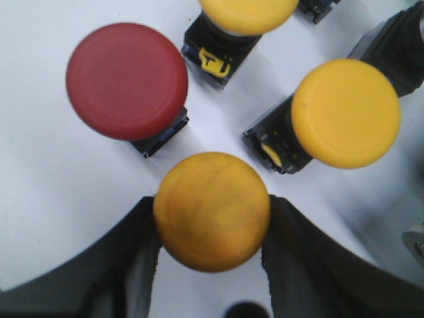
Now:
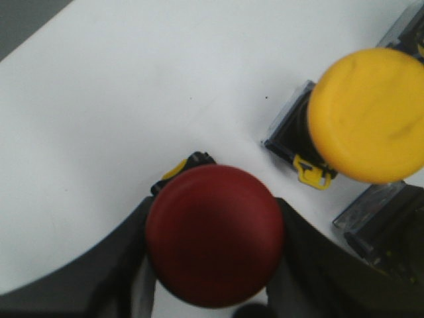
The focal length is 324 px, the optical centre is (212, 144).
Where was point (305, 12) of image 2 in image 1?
out of view
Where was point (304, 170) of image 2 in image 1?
[208, 60]
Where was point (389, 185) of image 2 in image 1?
[288, 95]
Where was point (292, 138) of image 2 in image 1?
[198, 32]
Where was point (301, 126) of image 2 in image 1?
[204, 18]
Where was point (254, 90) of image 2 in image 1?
[178, 11]
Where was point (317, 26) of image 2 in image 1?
out of view
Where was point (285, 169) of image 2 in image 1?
[203, 84]
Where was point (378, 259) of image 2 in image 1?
[266, 137]
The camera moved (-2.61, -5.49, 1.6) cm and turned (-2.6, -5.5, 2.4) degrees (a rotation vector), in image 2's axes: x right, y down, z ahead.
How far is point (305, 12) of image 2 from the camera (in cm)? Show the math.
In image 1: out of view, so can't triangulate
Estimated depth ≈ 16.7 cm
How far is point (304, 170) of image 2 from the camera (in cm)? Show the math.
In image 1: (208, 60)
Lens distortion: small
Corrected for the turn = (208, 60) rotated by (2.6, 5.5, -2.4) degrees = (235, 43)
Parallax in y = 43 - 170 = -127 px
Pixels from centre = 43 - 144 = -101 px
Depth = (focal length * move down - pixels from centre * move ahead) / parallax = (324 * (-5.49) - (-101) * 1.6) / (-127) = (-1778.76 - (-161.6)) / (-127) = -1617.16 / (-127) = 12.7 cm
